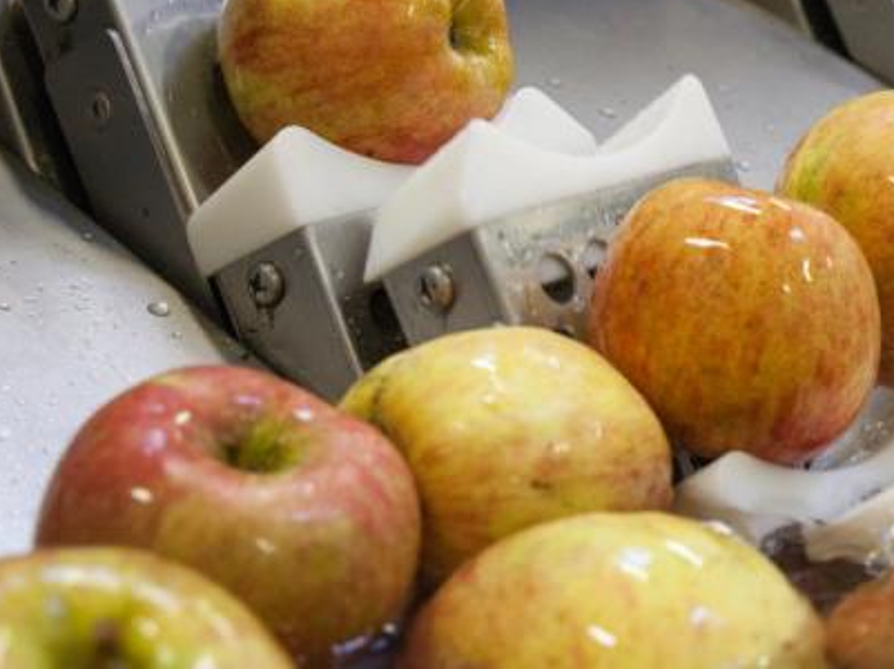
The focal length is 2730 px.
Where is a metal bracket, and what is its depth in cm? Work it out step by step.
Pixel: (522, 264)
Endpoints: (397, 317), (732, 170)
Span in the image = √((732 - 397)² + (317 - 170)²) = 366 px
Real span ≈ 9.6 cm
Distance = focal length × real span / span in the image = 2730 × 9.6 / 366 = 71.6 cm
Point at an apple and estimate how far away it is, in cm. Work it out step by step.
Pixel: (511, 435)
Endpoints: (342, 406), (669, 453)
Span in the image = √((669 - 342)² + (453 - 406)²) = 330 px
Real span ≈ 7.6 cm
Distance = focal length × real span / span in the image = 2730 × 7.6 / 330 = 62.9 cm
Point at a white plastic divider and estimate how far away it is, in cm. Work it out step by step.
Pixel: (536, 170)
Endpoints: (375, 224), (710, 112)
Span in the image = √((710 - 375)² + (224 - 112)²) = 353 px
Real span ≈ 9.4 cm
Distance = focal length × real span / span in the image = 2730 × 9.4 / 353 = 72.7 cm
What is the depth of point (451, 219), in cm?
71.4
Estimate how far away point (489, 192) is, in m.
0.718
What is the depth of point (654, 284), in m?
0.668
